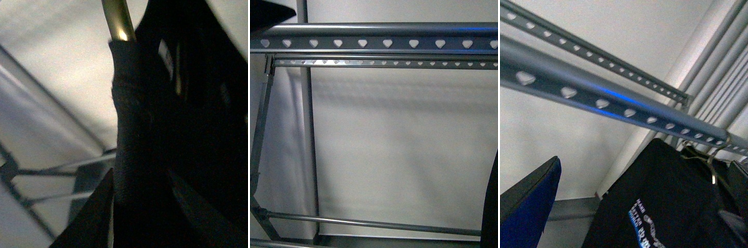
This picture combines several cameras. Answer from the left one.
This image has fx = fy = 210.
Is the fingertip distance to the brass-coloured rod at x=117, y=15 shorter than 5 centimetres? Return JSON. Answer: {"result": false}
